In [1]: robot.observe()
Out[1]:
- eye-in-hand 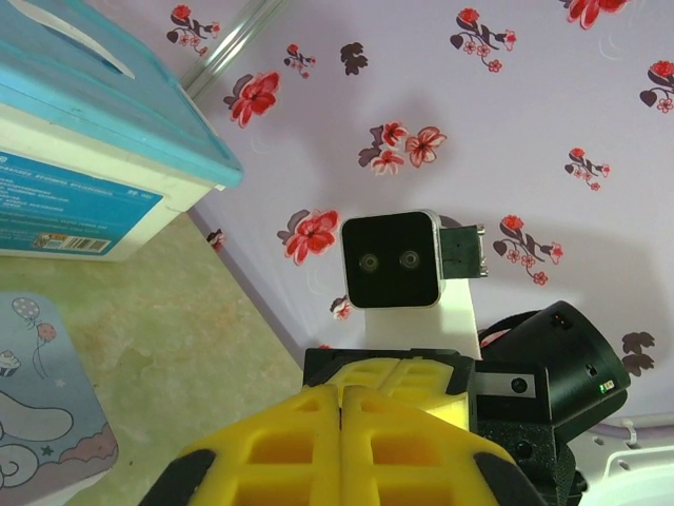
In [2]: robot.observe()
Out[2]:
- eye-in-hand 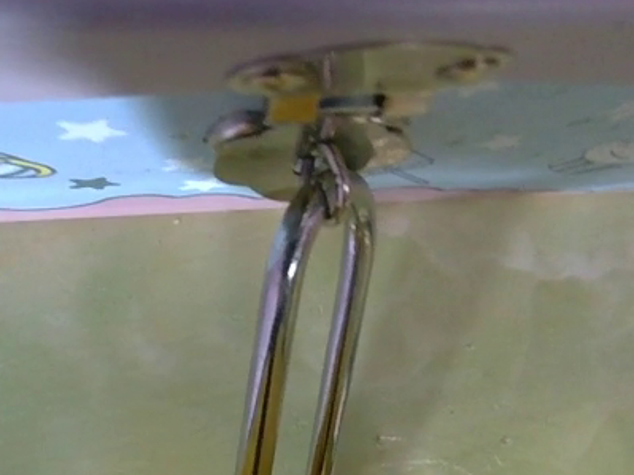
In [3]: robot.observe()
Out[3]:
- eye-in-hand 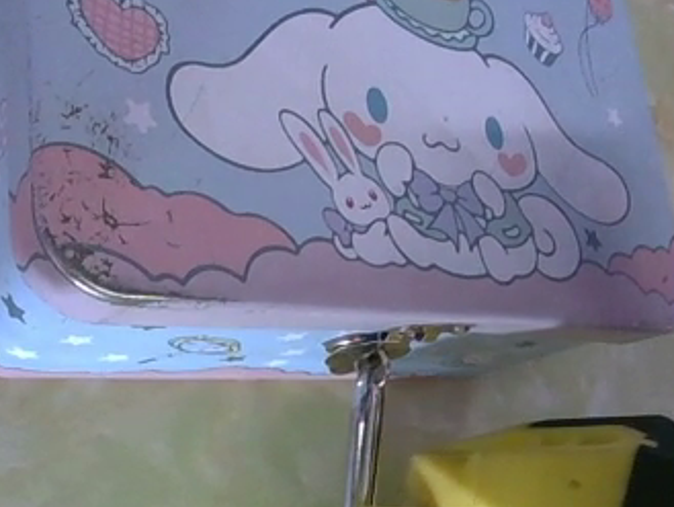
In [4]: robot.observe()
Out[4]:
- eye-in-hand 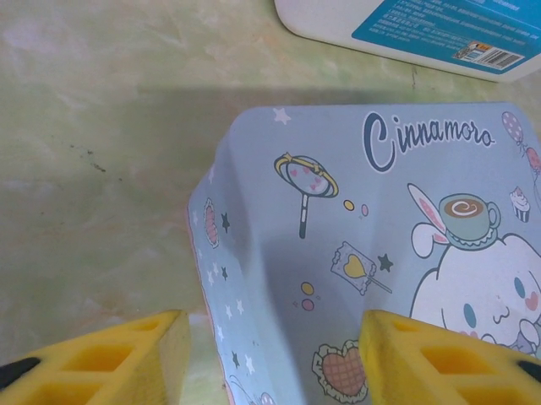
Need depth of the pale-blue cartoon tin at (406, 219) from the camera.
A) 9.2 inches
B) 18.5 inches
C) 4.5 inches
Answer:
C
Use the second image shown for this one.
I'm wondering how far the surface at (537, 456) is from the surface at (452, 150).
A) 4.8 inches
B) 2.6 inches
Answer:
B
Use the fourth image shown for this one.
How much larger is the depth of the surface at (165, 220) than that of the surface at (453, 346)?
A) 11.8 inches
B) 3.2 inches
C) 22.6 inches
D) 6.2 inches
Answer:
B
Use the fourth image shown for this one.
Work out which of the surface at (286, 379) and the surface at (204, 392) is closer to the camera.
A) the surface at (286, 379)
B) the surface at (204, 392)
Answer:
A
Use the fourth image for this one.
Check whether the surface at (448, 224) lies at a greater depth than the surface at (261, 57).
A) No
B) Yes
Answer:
A
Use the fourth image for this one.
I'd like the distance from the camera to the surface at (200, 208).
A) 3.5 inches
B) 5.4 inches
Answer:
B
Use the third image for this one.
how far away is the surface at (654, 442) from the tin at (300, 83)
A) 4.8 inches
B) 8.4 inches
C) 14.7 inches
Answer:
A
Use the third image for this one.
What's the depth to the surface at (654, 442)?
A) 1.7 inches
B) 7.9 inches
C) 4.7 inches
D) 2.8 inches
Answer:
B
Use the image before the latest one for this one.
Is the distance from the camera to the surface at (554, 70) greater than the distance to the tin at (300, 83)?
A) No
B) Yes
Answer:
B
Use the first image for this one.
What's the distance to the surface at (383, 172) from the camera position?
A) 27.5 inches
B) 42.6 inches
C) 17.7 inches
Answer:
A
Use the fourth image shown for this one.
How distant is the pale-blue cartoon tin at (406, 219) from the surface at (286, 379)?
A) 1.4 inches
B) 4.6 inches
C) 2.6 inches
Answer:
C
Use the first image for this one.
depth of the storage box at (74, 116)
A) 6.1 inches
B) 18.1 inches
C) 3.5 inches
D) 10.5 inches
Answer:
D
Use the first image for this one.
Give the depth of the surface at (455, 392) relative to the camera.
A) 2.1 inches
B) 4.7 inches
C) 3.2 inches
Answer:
B
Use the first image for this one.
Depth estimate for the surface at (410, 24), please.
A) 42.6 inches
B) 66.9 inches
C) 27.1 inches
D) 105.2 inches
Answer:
C
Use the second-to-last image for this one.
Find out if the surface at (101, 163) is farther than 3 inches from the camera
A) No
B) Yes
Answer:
B
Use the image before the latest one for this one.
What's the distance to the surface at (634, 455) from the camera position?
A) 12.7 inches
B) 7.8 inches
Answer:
B
